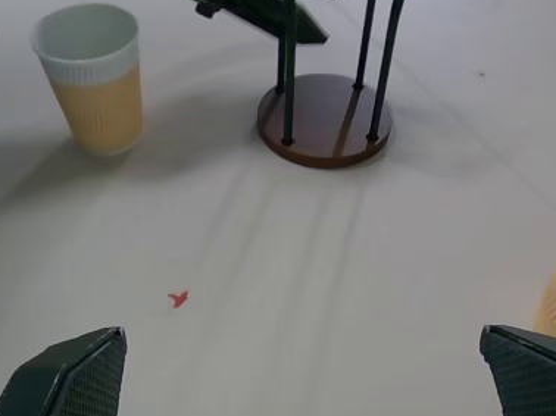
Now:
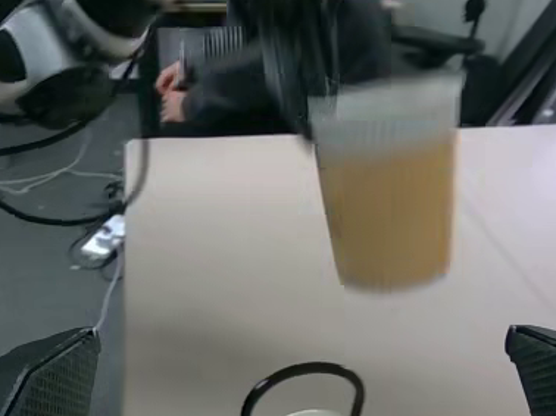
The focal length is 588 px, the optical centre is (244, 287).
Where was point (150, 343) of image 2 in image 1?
out of view
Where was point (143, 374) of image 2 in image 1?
out of view
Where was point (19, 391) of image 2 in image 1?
on the gripper
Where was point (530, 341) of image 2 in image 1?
on the gripper
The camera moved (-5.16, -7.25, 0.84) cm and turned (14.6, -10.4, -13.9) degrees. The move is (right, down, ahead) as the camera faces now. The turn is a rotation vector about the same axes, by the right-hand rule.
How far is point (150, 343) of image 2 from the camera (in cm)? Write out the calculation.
Same point in image 1: out of view, so can't triangulate
Depth by eye ≈ 48.9 cm
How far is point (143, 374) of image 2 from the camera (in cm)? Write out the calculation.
Same point in image 1: out of view, so can't triangulate
Depth by eye ≈ 46.2 cm
